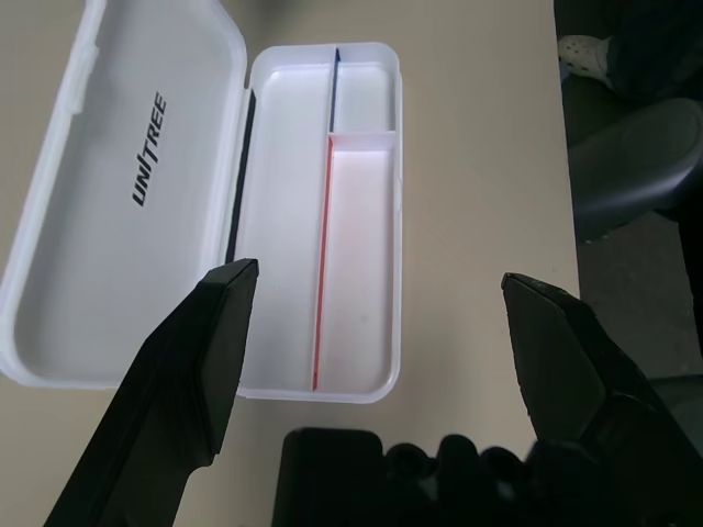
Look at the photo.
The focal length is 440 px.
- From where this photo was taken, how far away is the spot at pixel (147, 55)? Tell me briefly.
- Close to 18.5 centimetres.
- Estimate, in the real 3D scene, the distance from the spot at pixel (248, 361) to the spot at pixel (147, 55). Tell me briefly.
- Straight line: 14.2 centimetres.
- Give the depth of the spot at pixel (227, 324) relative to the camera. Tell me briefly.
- It's roughly 9.7 centimetres from the lens.
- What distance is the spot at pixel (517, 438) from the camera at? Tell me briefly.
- Somewhere near 18.6 centimetres.
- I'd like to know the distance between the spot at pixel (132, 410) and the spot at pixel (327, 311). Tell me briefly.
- Best guess: 14.0 centimetres.
